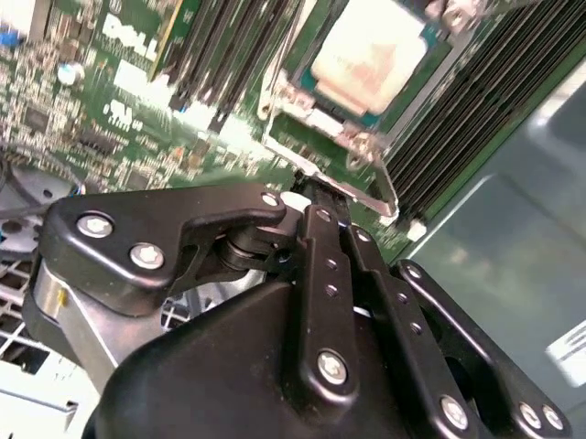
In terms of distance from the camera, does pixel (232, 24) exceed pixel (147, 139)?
no
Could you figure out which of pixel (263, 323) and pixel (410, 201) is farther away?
pixel (410, 201)
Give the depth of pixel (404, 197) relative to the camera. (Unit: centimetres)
21.1 cm
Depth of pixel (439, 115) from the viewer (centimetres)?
18.9 cm
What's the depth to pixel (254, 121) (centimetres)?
19.2 cm
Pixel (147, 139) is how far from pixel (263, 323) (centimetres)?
15.5 cm
